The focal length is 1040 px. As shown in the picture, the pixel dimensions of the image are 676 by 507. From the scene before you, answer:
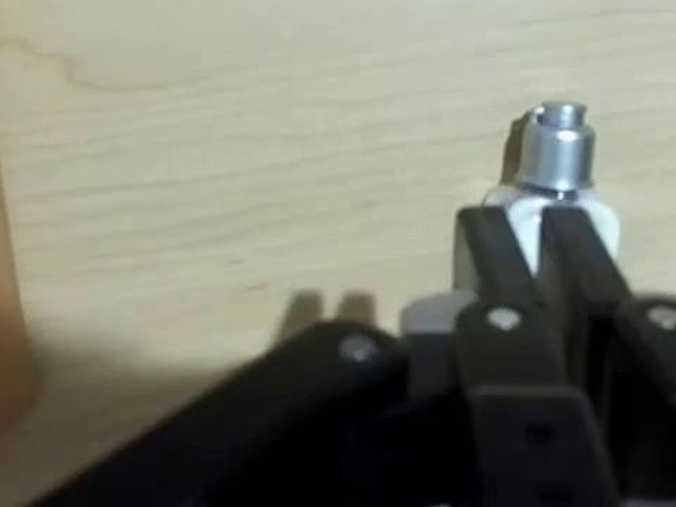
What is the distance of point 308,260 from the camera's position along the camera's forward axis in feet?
0.908

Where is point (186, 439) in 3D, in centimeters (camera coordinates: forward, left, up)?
(10.5, 1.5, -1.8)

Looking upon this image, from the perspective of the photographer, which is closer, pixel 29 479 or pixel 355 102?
pixel 355 102

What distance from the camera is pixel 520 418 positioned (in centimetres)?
10.2

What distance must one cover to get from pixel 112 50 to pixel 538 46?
108 mm

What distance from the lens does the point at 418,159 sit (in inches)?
10.68

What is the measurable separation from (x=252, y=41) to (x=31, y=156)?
6.3cm

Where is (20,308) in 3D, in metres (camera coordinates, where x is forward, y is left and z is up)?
(0.273, 0.083, -0.014)

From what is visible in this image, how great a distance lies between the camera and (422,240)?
278 millimetres

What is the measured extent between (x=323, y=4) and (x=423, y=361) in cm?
15.0

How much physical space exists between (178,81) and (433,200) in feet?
0.241

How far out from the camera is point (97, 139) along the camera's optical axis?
0.263 meters

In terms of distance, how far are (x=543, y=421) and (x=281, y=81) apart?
17.5 cm

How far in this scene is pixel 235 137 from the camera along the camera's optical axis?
26.6cm

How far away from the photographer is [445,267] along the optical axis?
280 millimetres

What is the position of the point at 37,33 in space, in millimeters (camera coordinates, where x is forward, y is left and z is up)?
(254, 74, 55)

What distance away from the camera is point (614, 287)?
0.142m

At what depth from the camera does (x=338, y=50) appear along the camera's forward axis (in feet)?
0.858

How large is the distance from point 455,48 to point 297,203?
0.057 metres
